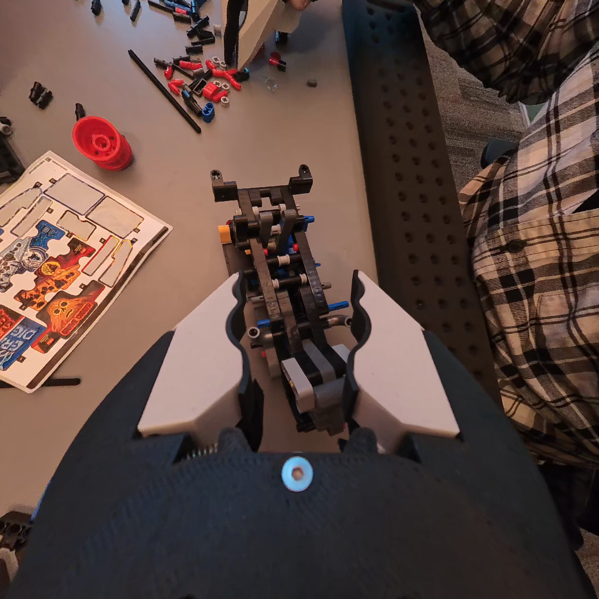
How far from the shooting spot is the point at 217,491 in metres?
0.047

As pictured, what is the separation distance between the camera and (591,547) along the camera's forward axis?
1010 millimetres

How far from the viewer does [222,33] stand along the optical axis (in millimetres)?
231

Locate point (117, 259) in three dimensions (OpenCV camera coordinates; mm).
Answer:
(-139, -31, 191)

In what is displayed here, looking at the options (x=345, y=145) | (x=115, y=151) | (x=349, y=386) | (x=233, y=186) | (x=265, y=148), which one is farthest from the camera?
(x=345, y=145)

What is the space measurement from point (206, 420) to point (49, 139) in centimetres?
27.0

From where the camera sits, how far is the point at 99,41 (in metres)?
0.225

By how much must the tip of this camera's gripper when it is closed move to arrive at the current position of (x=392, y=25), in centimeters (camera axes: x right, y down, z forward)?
(10.9, -30.5, 14.2)

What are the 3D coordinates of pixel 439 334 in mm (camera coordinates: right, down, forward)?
(123, 31, 222)

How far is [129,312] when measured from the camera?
0.187m

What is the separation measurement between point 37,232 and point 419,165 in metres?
0.335

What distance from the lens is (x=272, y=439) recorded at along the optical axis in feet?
0.628

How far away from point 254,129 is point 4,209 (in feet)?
0.674

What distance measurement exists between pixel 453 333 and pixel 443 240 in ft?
0.294

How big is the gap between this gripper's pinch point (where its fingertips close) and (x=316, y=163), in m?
0.160

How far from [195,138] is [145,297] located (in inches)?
5.95

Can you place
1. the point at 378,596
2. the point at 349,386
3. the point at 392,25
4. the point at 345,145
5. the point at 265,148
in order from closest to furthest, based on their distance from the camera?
1. the point at 378,596
2. the point at 349,386
3. the point at 265,148
4. the point at 345,145
5. the point at 392,25

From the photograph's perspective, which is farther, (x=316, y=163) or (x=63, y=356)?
(x=316, y=163)

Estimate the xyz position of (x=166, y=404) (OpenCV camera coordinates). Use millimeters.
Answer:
(-35, 28, 66)

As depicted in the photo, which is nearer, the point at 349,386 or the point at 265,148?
the point at 349,386

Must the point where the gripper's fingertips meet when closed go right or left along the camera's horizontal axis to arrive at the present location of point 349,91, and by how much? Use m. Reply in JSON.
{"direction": "right", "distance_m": 0.057}

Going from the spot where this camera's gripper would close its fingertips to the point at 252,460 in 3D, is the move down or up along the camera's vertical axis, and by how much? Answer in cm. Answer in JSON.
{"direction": "down", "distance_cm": 4.8}

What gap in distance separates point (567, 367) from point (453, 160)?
150.9 cm

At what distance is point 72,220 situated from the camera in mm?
188

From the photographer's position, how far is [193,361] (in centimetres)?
7.8

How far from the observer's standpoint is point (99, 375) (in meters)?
0.174

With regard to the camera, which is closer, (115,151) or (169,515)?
(169,515)
